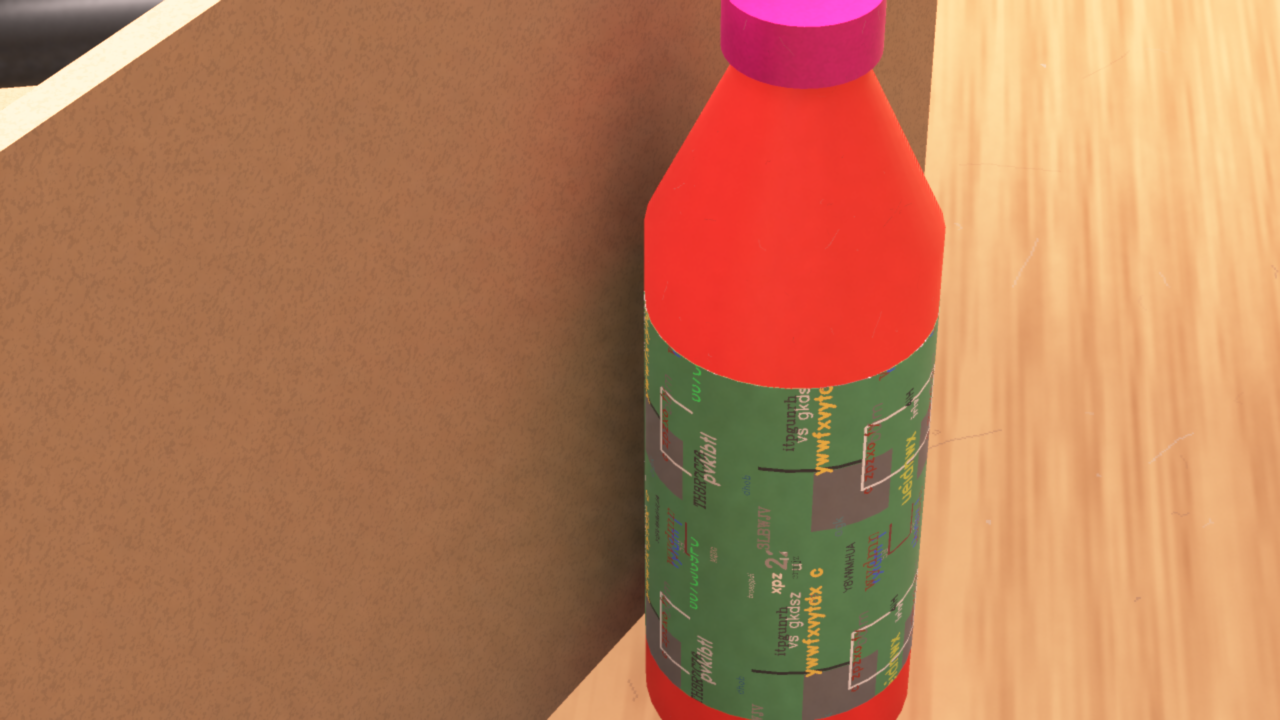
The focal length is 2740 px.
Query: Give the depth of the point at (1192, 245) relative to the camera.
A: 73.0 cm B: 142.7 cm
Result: A
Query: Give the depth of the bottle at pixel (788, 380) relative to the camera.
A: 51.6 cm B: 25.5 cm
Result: A
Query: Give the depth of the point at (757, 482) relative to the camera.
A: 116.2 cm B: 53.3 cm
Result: B
